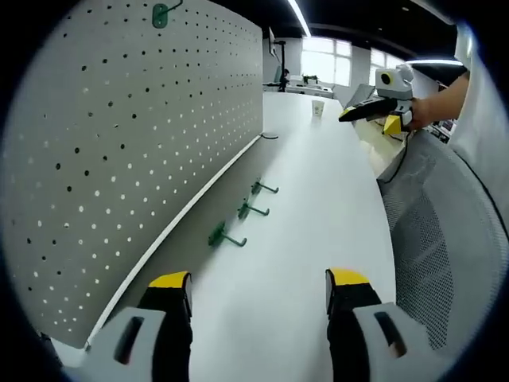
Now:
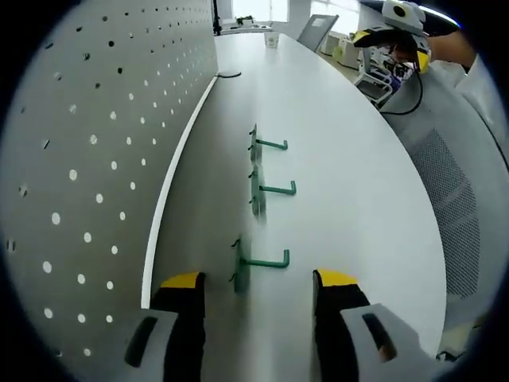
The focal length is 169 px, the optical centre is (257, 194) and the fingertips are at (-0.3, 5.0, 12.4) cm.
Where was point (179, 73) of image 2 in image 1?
[221, 122]
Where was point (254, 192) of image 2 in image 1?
[243, 206]
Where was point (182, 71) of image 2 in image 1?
[225, 120]
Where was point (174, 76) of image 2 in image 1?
[216, 123]
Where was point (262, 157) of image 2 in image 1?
[258, 193]
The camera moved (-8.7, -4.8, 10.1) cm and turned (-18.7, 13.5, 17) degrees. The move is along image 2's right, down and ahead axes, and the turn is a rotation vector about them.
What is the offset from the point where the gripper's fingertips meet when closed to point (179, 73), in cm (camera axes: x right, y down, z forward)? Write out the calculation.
In image 1: (221, 122)
Lens distortion: too large to triangulate
Depth ≈ 15.3 cm
Right of the camera ≈ -9.7 cm
Down from the camera ≈ -15.1 cm
From the fingertips = (right, down, depth) − fingertips = (-9.7, -15.1, 15.3) − (-0.3, 5.0, 12.4) = (-9.4, -20.1, 2.9) cm
Would the fingertips close on that exact spot? no
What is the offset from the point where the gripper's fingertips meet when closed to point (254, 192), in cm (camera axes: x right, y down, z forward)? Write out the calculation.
In image 1: (243, 206)
Lens distortion: small
With the camera's turn undone = (243, 206) rotated by (18.7, -13.5, -17) degrees = (197, 160)
Disparity in x = 197 − 254 = -57 px
Pixels from centre = 197 − 257 = -60 px
Depth = (focal length × move right − pixels from centre × move ahead) ÷ disparity = (169 × (-8.7) − (-60) × 10.1) ÷ (-57) = (-1470.3 − (-606)) ÷ (-57) = -864.3 ÷ (-57) = 15.2 cm
Right of the camera = (x − centre x) × depth ÷ focal length = (254 − 257) × 15.2 ÷ 169 = -0.3 cm
Down from the camera = (y − centre y) × depth ÷ focal length = (192 − 194) × 15.2 ÷ 169 = -0.2 cm
From the fingertips = (right, down, depth) − fingertips = (-0.3, -0.2, 15.2) − (-0.3, 5.0, 12.4) = (0.0, -5.2, 2.8) cm
Would the fingertips close on that exact spot? no
